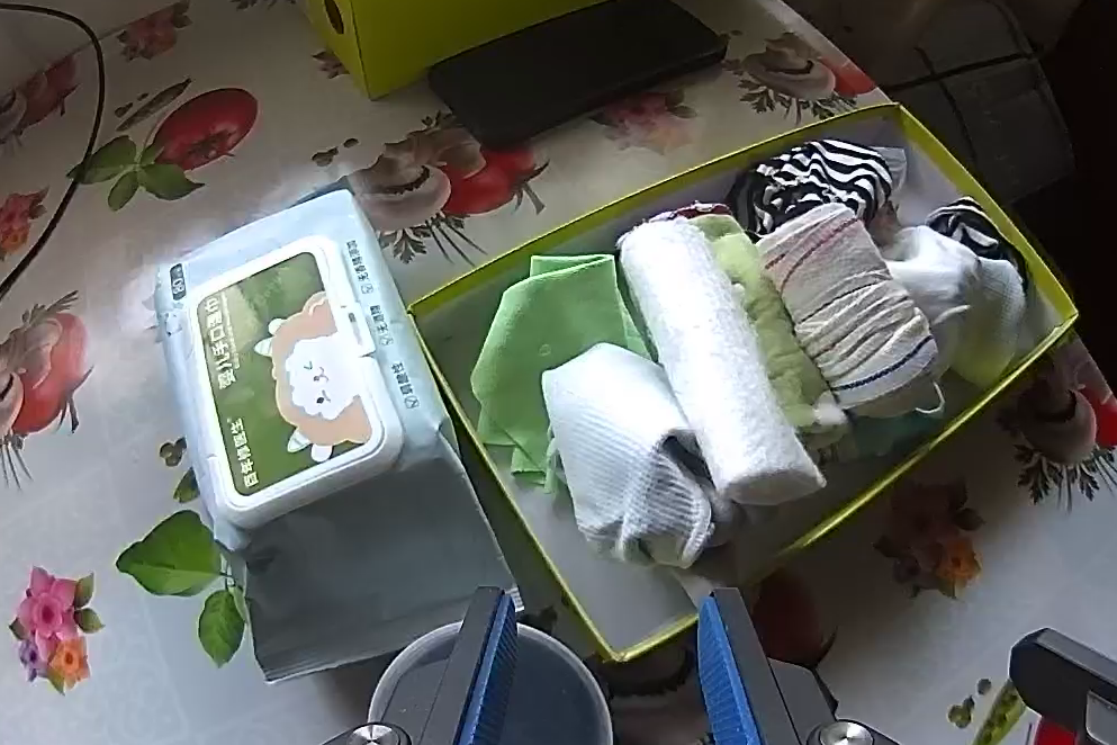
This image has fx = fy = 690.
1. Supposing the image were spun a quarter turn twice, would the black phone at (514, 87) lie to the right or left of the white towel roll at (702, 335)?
Right.
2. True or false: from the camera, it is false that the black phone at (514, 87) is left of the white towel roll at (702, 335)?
False.
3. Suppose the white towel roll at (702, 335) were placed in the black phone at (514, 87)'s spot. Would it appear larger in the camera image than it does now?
No.
